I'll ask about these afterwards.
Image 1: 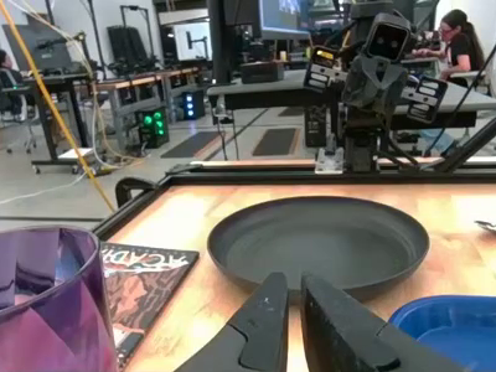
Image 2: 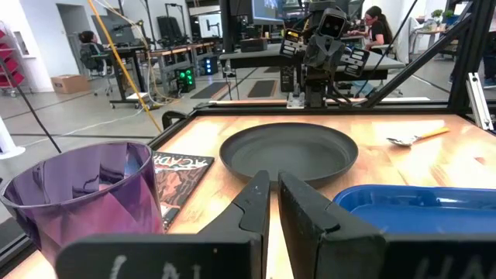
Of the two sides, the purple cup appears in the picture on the left.
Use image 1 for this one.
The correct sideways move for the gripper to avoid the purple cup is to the right.
